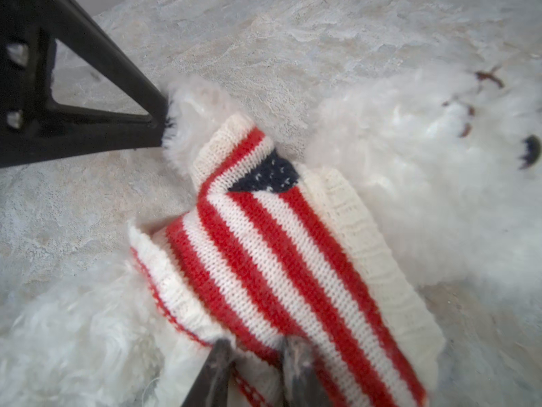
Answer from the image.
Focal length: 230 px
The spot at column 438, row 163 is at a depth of 9.9 cm.
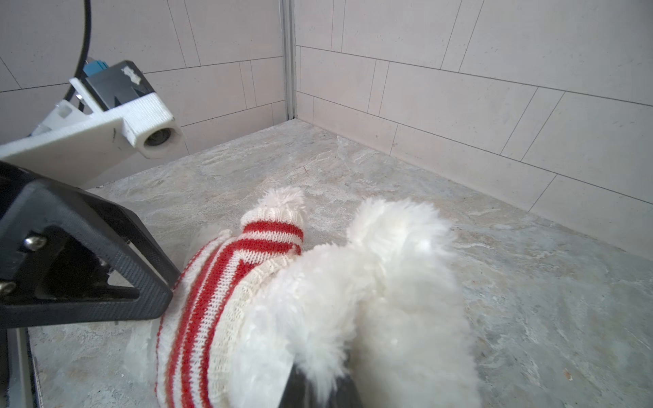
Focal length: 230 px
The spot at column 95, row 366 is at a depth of 25.3 cm.
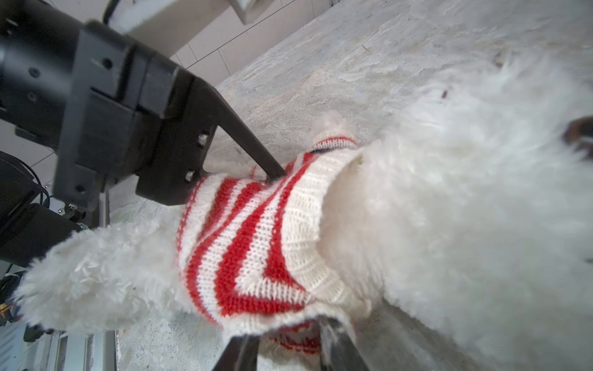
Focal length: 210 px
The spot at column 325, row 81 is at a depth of 34.6 cm.
